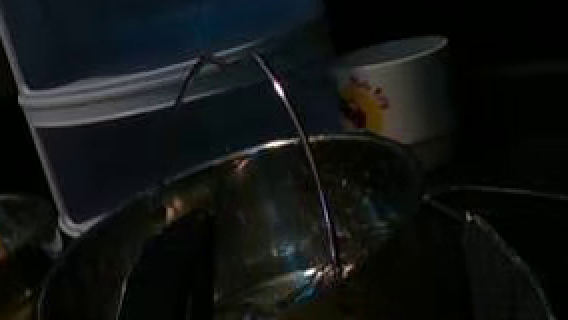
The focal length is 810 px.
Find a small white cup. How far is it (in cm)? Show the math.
Pixel: (397, 87)
Opposite edges: (342, 110), (450, 98)
Apparent size = √((450 − 342)² + (110 − 98)²) = 109 px
True size ≈ 7.2 cm
Distance = focal length × true size ÷ apparent size = 810 × 7.2 ÷ 109 = 53.5 cm
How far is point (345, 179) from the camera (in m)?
0.351
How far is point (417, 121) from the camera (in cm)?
53.6
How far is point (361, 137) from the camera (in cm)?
34.5
